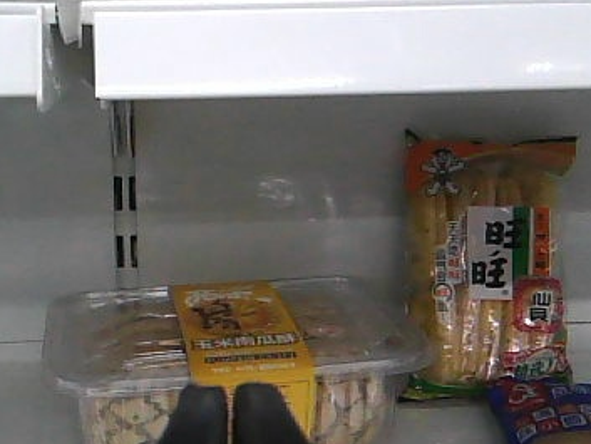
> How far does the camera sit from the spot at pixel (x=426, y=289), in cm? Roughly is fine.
Roughly 65 cm from the viewpoint.
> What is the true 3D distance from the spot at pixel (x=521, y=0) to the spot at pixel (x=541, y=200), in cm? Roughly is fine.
The distance is about 39 cm.
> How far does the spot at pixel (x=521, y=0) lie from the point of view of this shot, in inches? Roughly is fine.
Estimated at 11 in.
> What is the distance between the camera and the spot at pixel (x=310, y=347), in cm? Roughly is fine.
51 cm.
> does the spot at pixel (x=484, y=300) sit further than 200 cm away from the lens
No
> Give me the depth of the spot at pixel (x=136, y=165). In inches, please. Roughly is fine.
Close to 26 in.
